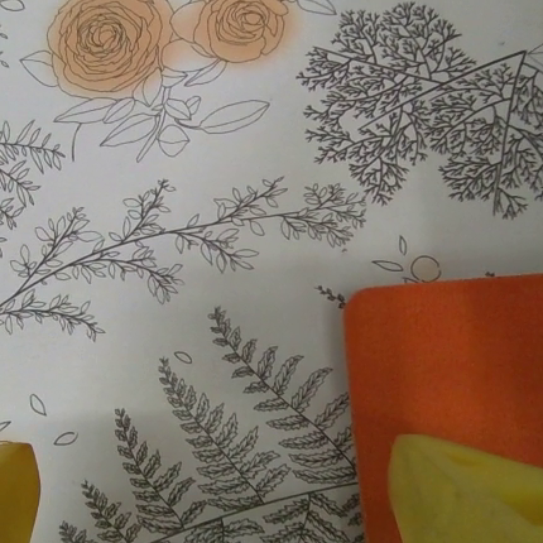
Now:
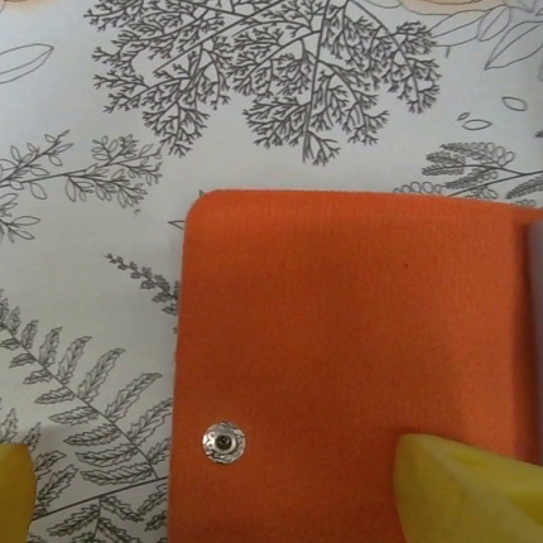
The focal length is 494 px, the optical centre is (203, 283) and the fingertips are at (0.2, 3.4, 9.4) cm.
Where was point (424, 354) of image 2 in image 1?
out of view
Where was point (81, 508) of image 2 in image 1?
[293, 501]
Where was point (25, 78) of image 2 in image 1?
[245, 130]
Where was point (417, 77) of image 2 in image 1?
out of view
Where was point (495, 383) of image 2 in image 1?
out of view
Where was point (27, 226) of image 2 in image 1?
[247, 258]
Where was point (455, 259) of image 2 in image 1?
out of view
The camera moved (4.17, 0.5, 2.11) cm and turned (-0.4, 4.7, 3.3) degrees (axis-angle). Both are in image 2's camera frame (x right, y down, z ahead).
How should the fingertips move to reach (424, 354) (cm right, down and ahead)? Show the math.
In image 1: out of view, so can't triangulate
Depth ≈ 9.9 cm
Right of the camera = (x − centre x) × depth ÷ focal length = (424 − 203) × 9.9 ÷ 494 = 4.4 cm
Down from the camera = (y − centre y) × depth ÷ focal length = (354 − 283) × 9.9 ÷ 494 = 1.4 cm
From the fingertips = (right, down, depth) − fingertips = (4.4, 1.4, 9.9) − (0.2, 3.4, 9.4) = (4.2, -2.0, 0.5) cm
Between the fingers? maybe
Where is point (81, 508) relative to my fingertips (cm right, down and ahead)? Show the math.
In image 1: (293, 501)
Lens distortion: small
With the camera's turn undone = (293, 501) rotated by (0.4, -4.7, -3.3) degrees = (264, 490)
Disparity in x = 264 − 81 = 183 px
Pixels from centre = 264 − 203 = 61 px
Depth = (focal length × move right − pixels from centre × move ahead) ÷ disparity = (494 × 4.17 − 61 × 2.11) ÷ 183 = (2059.98 − 128.71) ÷ 183 = 1931.27 ÷ 183 = 10.6 cm
Right of the camera = (x − centre x) × depth ÷ focal length = (81 − 203) × 10.6 ÷ 494 = -2.6 cm
Down from the camera = (y − centre y) × depth ÷ focal length = (508 − 283) × 10.6 ÷ 494 = 4.8 cm
From the fingertips = (right, down, depth) − fingertips = (-2.6, 4.8, 10.6) − (0.2, 3.4, 9.4) = (-2.8, 1.4, 1.2) cm
Between the fingers? maybe
